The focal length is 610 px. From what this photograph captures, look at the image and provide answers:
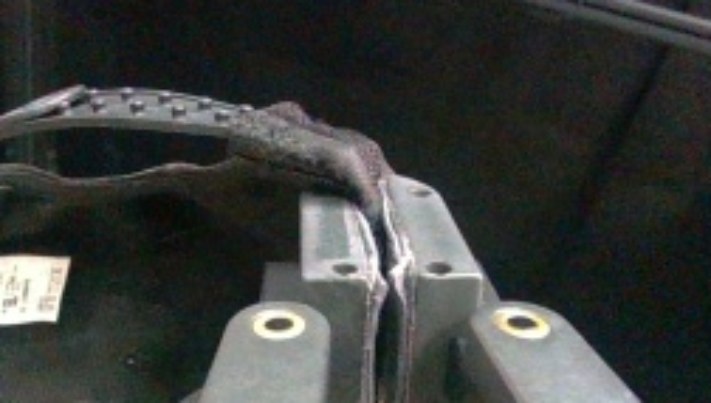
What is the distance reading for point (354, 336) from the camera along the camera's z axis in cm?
8.3

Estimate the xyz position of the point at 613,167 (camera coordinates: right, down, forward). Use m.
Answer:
(0.415, -0.054, 1.024)

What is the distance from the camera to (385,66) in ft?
3.585

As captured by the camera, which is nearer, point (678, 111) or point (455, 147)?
point (678, 111)

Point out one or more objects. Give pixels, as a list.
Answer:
- small white sewn-in label (21, 288)

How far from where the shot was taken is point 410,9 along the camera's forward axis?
3.436 feet

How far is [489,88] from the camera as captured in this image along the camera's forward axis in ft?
3.443

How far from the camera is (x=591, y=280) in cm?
109.7

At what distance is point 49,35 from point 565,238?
109.7 centimetres

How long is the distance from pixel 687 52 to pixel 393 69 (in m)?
0.446

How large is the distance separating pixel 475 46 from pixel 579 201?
1.031ft

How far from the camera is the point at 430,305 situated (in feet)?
0.274

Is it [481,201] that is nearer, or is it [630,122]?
[630,122]

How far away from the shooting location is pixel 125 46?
124.2 cm

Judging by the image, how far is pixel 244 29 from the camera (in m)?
1.154

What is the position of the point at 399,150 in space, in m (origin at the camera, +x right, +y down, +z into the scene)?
(0.078, -0.093, 1.139)

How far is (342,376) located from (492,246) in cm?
108.8
